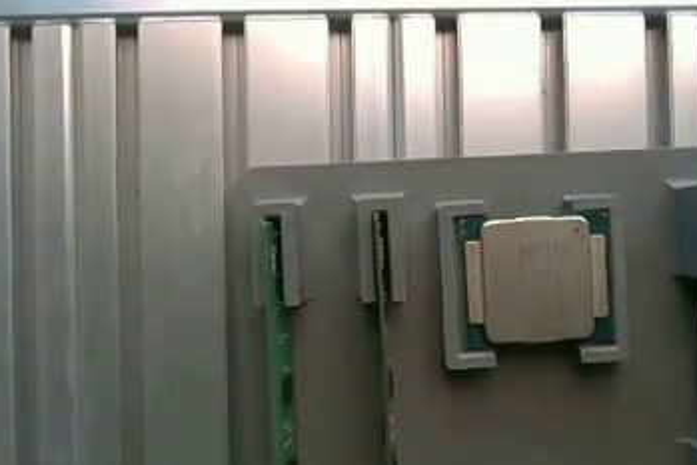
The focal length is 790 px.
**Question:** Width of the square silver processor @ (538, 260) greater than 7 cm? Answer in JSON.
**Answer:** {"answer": false}

